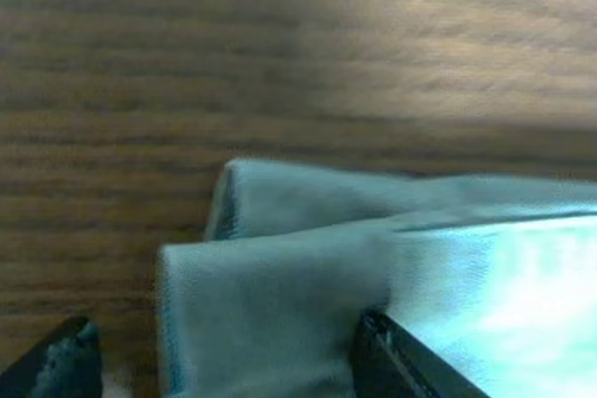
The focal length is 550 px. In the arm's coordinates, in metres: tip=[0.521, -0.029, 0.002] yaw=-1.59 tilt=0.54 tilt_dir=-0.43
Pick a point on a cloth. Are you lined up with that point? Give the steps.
Cloth: at (570, 285)
Spot straight below the gripper: (221, 342)
Offset right in the picture ≈ 0.075 m
Offset up in the picture ≈ 0.006 m
Picture right, in the arm's axes = (cos(yaw), sin(yaw)) = (cos(-1.59), sin(-1.59)) = (-0.019, -1.000)
Picture up, in the arm's axes = (-sin(yaw), cos(yaw)) = (1.000, -0.019)
Move = offset right × picture right + offset up × picture up = 0.075 × (-0.019, -1.000) + 0.006 × (1.000, -0.019) = (0.005, -0.075) m
Target = tip + move = (0.521, -0.029) + (0.005, -0.075) = (0.526, -0.104) m
Length of the move = √(0.005² + (-0.075)²) = 0.075 m
Lined up (within 0.02 m)? 0.075 ≥ 0.02, so no
